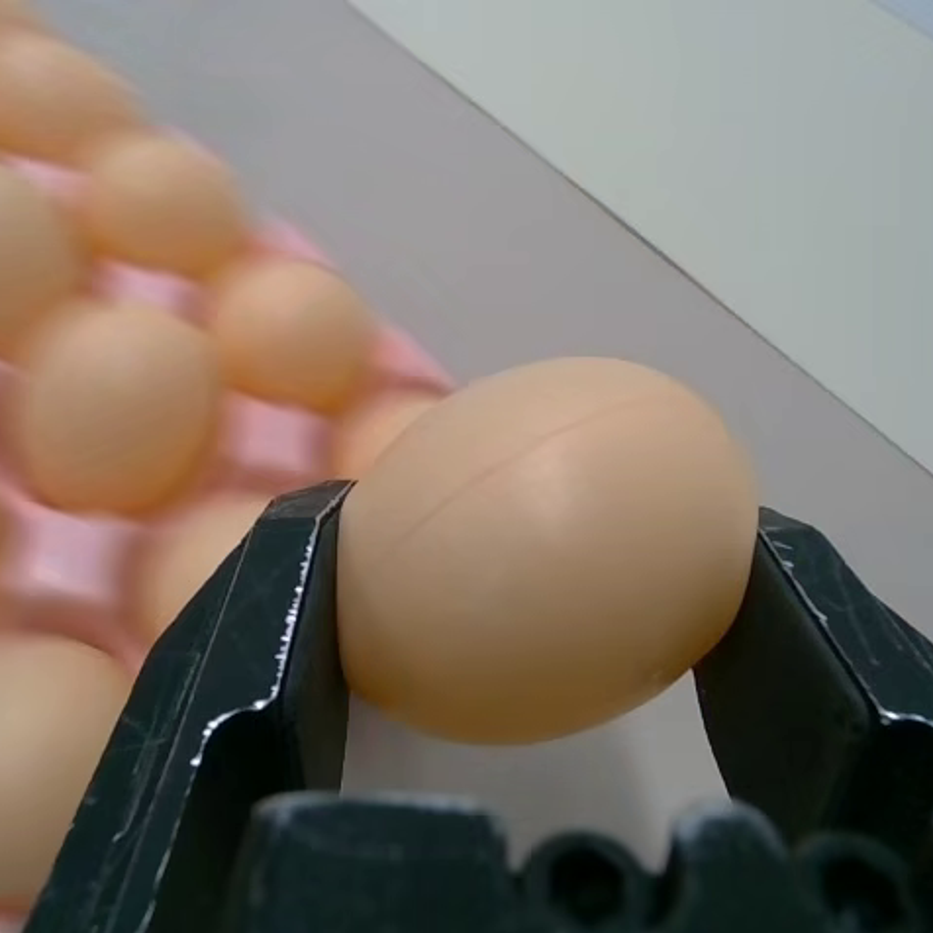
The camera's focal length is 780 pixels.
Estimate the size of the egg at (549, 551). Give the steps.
Physical span ≈ 4.1 cm
Edge pixels: (340, 551), (751, 551)
Span in the image = 751 - 340 = 411 px
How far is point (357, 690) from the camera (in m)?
0.08
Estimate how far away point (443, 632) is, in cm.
7.1
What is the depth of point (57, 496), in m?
0.14
